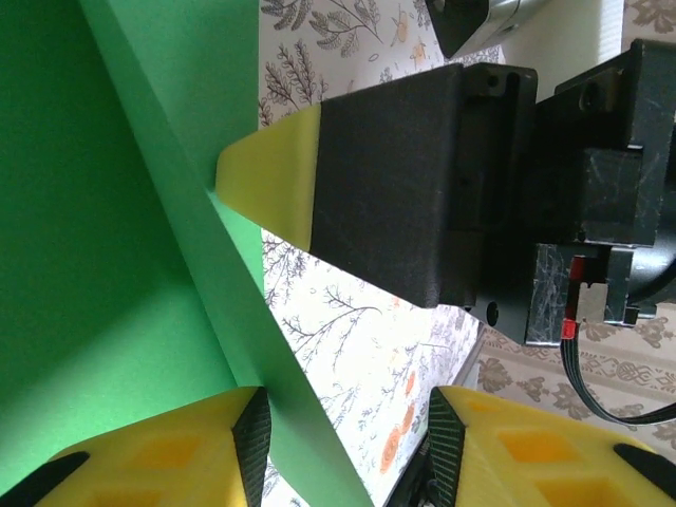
### How far from the camera would you say the point at (80, 349) is? Tell me briefly.
The depth is 3.8in.

### I want to know how far the point at (139, 154) is from the point at (618, 119). Tell me briefly.
It comes to 4.3in.

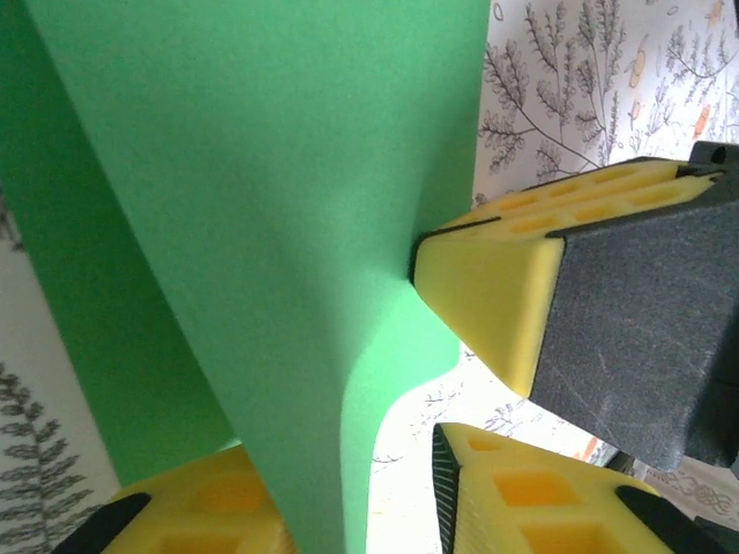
### How far from the camera would you say the point at (162, 435) is? Tell me briefly.
The depth is 3.3in.

### I want to know how far the point at (475, 344) is from the point at (561, 477). Tell me briefly.
It comes to 1.4in.

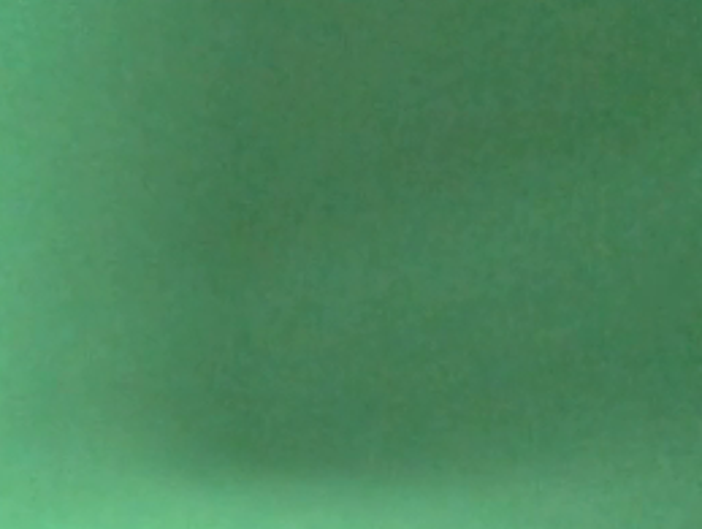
### How far from the camera would you say the point at (554, 82) is? Tell me briefly.
The depth is 3.7in.

### I want to know how far the point at (369, 99) is from the point at (407, 337). Tell me briefly.
It comes to 0.9in.

